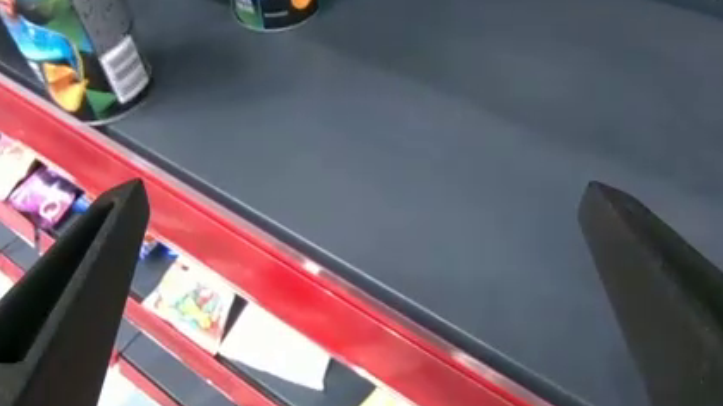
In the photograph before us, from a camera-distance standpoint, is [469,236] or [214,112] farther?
[214,112]

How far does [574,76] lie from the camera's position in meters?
0.36

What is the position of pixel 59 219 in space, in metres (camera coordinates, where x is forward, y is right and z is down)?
(0.808, -0.452, 0.025)

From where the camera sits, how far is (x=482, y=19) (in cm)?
39.3

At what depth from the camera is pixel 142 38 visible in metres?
0.40

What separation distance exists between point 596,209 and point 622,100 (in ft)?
0.81

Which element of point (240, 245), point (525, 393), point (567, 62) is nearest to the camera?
point (525, 393)

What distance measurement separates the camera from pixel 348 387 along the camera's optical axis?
0.65m

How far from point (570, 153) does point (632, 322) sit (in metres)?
0.22

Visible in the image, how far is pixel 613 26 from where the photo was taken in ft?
1.28

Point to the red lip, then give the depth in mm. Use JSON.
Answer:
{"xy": [284, 281], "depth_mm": 279}

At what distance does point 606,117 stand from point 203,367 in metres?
0.56

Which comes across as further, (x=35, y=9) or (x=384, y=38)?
(x=384, y=38)

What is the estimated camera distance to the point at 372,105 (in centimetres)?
33.9

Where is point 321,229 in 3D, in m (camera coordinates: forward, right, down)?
(0.281, -0.021, 0.014)

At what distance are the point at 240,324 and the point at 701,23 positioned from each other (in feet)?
1.80

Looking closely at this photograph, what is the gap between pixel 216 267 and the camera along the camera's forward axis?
0.30 metres

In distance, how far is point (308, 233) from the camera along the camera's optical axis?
0.28 m
